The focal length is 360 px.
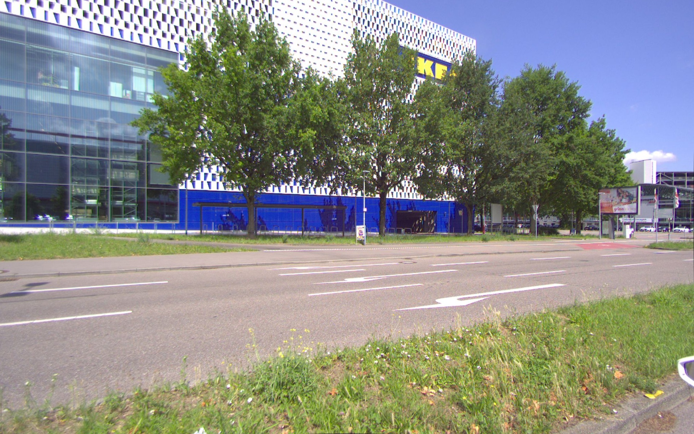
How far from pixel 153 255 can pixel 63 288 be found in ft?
21.4

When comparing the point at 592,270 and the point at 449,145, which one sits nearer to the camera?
the point at 592,270

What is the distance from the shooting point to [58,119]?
28.3 m

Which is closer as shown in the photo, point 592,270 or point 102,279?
point 102,279

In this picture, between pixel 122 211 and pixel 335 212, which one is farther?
pixel 335 212

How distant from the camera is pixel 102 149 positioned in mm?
29913

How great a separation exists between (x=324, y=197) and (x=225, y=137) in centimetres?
1975

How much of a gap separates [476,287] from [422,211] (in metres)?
46.6

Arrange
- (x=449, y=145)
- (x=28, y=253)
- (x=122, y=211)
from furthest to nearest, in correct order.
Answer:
1. (x=122, y=211)
2. (x=449, y=145)
3. (x=28, y=253)

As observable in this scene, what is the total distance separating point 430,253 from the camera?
59.6ft

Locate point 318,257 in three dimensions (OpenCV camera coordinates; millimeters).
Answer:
(-1344, 1583, 15623)

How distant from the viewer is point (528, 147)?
31891 millimetres

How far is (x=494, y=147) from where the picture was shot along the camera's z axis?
33005 millimetres

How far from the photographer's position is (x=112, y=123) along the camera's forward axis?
30.3 meters

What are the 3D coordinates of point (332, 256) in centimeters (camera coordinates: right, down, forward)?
(-77, 158, 1593)

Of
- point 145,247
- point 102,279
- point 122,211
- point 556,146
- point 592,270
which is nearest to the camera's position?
point 102,279

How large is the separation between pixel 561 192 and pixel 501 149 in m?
21.5

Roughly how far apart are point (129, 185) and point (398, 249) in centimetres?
2512

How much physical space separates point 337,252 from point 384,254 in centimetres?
228

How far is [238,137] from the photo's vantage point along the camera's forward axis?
86.4 feet

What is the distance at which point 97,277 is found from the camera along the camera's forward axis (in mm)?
10451

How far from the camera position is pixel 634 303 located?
543cm

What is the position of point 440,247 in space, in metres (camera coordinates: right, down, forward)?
(5.43, 1.59, 21.39)
